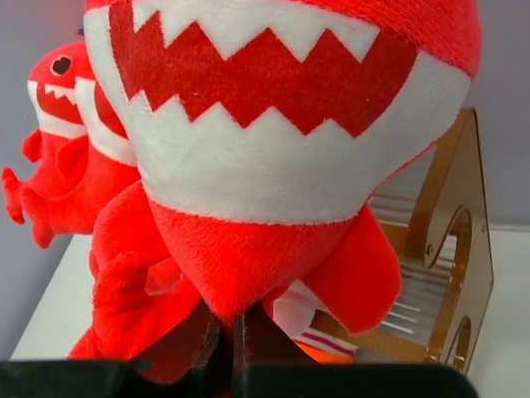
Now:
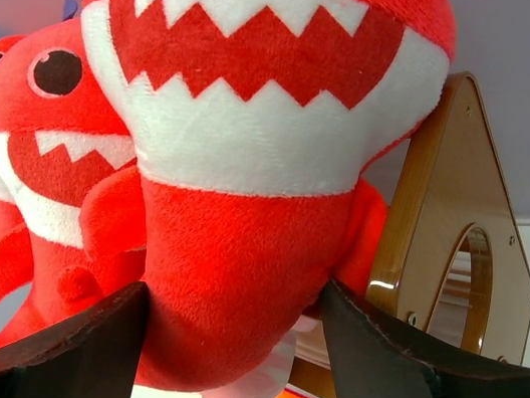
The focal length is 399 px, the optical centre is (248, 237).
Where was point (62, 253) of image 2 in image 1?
hidden
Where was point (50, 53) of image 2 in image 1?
hidden
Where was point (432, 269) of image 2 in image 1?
[443, 223]
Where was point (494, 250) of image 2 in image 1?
[473, 230]
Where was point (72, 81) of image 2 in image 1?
hidden
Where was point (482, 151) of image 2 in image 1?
[475, 158]
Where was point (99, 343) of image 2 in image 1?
on the gripper
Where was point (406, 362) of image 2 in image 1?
on the gripper
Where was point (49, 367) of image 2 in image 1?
on the gripper
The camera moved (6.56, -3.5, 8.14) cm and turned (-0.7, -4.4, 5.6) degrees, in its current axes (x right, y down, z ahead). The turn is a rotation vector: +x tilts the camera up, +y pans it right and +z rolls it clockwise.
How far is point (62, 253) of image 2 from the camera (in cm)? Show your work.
Match in image 1: hidden, so can't triangulate
Depth: about 18.1 cm
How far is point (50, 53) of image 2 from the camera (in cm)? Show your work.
Match in image 1: hidden, so can't triangulate
Depth: about 16.6 cm
